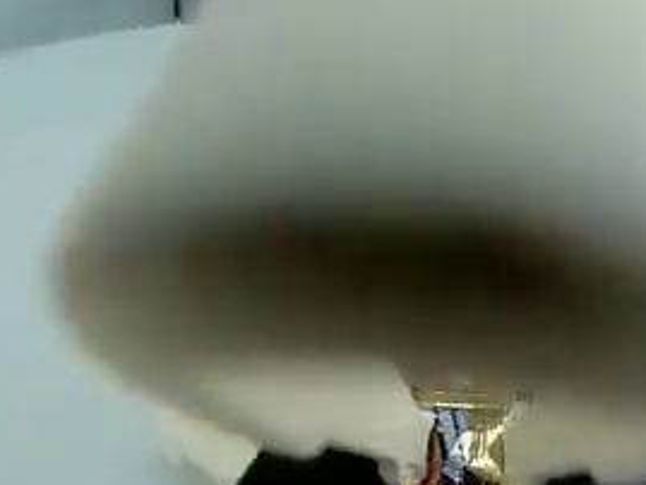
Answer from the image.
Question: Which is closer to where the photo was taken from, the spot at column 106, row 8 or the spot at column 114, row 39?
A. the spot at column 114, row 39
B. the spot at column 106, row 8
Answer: A

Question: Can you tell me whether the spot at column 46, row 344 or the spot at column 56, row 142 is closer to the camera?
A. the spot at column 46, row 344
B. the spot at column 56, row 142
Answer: A

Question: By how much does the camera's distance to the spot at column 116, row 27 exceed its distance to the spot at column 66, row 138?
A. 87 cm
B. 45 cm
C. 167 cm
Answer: C

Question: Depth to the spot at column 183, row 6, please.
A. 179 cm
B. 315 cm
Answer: A

